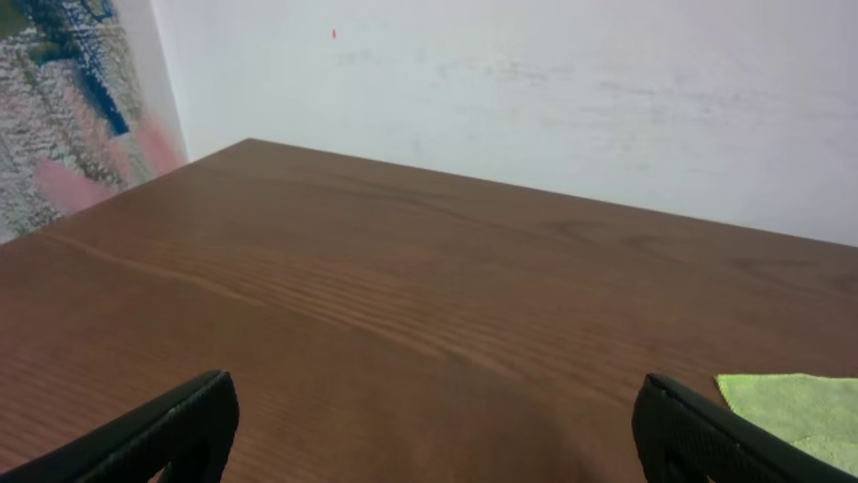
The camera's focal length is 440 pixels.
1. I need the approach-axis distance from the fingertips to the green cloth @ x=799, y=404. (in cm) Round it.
I'd say 16 cm.
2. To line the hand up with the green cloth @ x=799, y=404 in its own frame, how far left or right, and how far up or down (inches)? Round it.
You'd move 10 in right and 7 in down.
